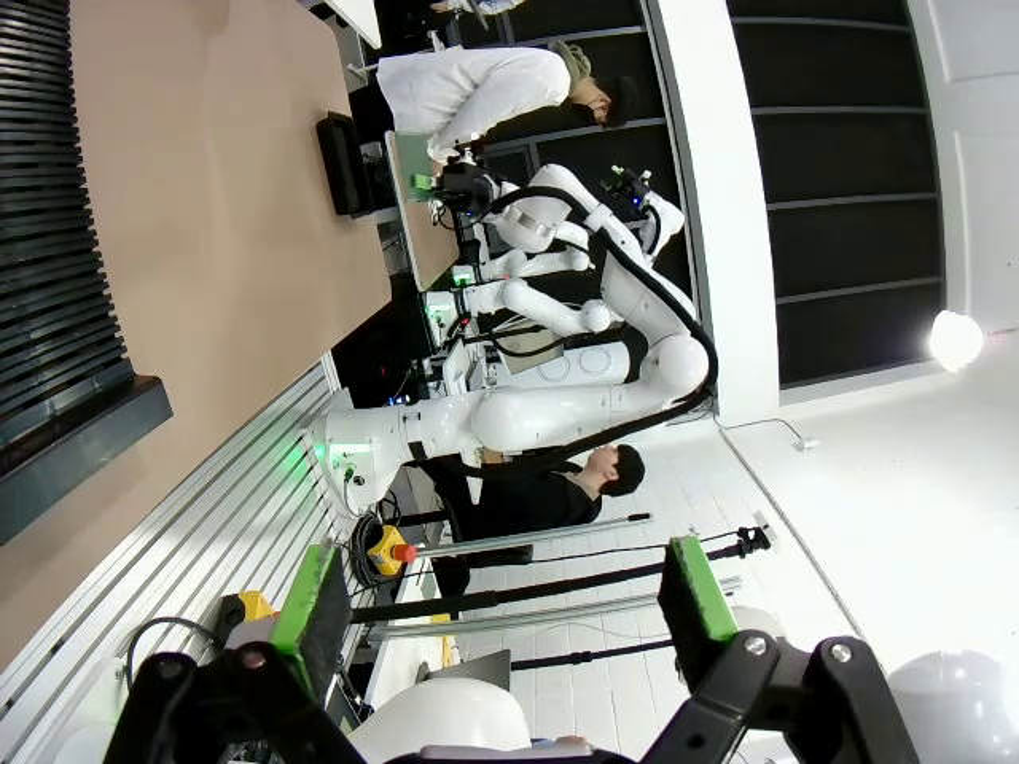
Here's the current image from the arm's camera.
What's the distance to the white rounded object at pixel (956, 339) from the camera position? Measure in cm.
239.1 centimetres.
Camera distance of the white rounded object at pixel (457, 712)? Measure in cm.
33.4 centimetres.
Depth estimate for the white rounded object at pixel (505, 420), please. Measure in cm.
99.4 centimetres.
